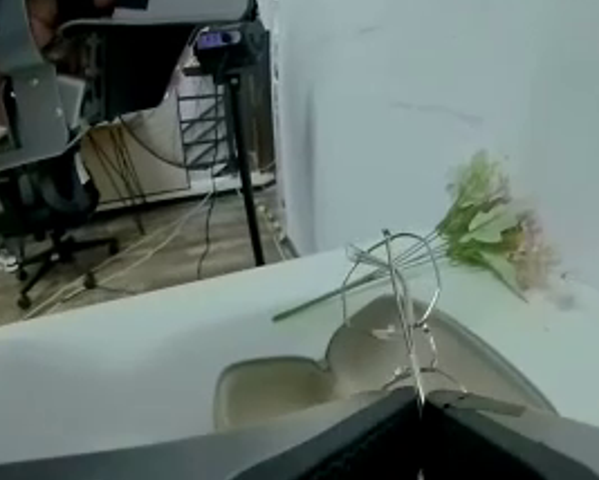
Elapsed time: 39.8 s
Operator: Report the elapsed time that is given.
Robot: The elapsed time is 39.8 s.
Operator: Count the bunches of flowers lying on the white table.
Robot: There is one bunch of flowers on the table.
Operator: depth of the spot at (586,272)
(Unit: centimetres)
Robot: About 26.4 cm.
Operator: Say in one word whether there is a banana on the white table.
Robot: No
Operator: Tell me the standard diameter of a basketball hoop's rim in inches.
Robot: 18 inches
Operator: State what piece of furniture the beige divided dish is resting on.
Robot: The beige dish is on a white table.
